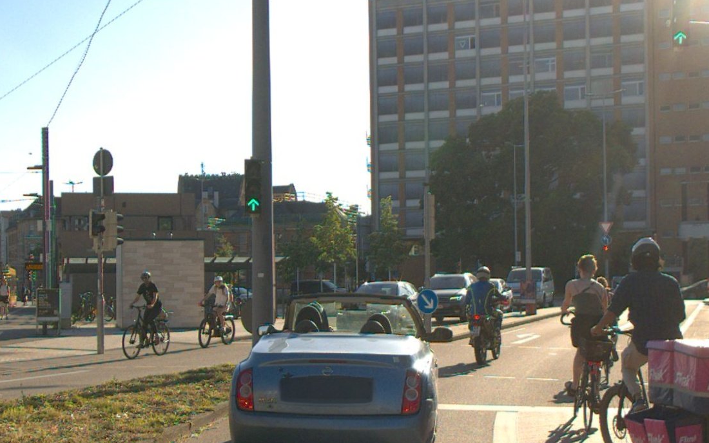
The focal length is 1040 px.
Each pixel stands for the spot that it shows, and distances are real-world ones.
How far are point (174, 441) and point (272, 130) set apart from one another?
7.52 m

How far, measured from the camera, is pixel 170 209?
71731 mm

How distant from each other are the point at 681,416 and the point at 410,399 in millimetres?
1897

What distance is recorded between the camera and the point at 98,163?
79.6 ft

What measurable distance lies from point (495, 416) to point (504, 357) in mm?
8868

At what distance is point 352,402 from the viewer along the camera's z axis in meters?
7.76

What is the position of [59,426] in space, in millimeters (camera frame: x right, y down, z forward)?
(-2763, 1832, 9546)

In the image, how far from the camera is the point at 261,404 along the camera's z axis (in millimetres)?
7697

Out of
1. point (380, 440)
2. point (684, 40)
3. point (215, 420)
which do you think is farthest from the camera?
point (684, 40)

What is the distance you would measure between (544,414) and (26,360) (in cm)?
1297

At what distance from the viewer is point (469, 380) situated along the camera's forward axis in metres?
16.1

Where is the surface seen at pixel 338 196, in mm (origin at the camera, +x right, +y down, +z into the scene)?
(-831, -1212, 54290)

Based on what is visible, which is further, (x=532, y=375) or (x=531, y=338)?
(x=531, y=338)

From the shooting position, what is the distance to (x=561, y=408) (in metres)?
12.9

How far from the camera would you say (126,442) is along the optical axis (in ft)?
29.6

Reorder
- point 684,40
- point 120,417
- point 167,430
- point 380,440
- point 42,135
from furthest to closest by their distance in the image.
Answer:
point 42,135, point 684,40, point 120,417, point 167,430, point 380,440

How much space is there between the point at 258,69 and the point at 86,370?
21.4 ft

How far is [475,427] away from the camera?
36.2 ft

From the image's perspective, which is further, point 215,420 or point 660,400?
point 215,420

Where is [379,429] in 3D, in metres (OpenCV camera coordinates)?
(0.18, 1.44, 7.53)

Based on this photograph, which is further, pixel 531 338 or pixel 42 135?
pixel 42 135

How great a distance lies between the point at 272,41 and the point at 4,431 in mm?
8849

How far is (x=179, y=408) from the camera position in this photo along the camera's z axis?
11232mm
